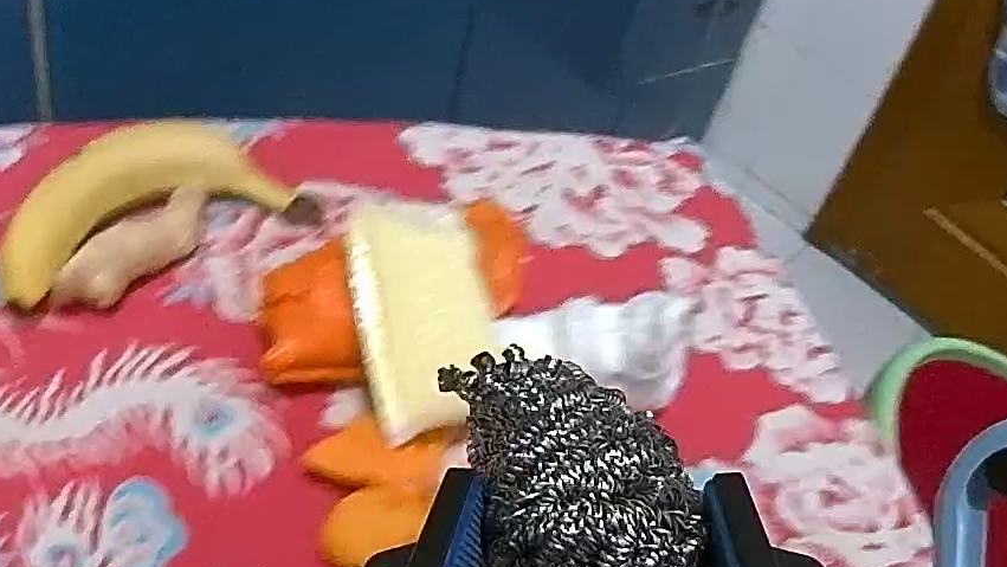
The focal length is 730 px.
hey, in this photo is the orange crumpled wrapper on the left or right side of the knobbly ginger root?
right
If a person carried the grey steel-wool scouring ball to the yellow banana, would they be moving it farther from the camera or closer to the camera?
farther
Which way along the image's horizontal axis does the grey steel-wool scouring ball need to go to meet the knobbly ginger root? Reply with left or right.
left
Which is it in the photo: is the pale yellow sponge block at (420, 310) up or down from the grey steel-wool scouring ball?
up
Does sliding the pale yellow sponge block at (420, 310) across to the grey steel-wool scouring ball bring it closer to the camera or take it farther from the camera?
closer
